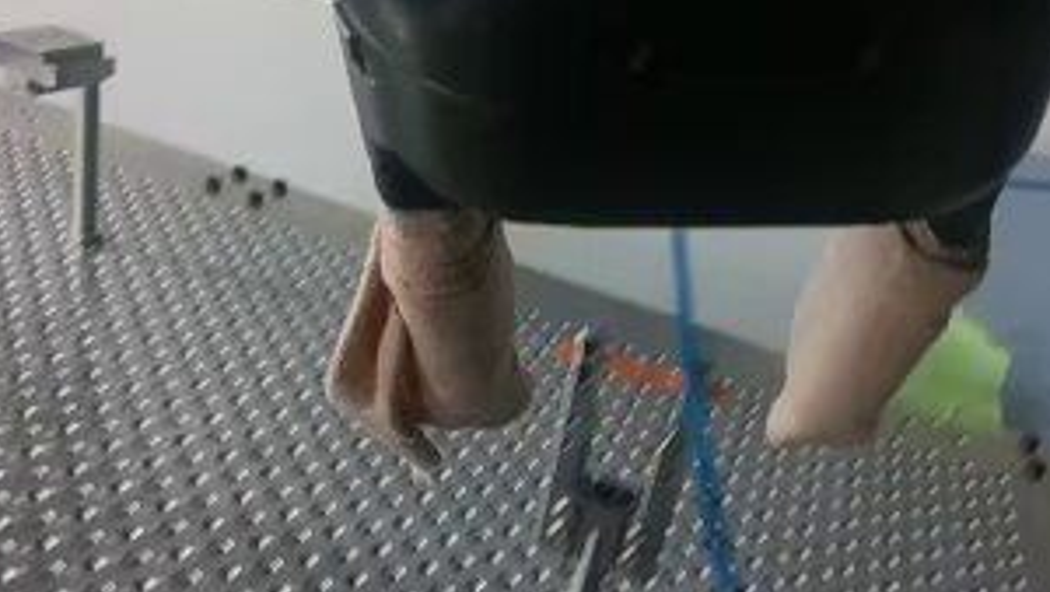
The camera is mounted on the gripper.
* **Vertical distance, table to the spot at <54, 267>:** 0 cm
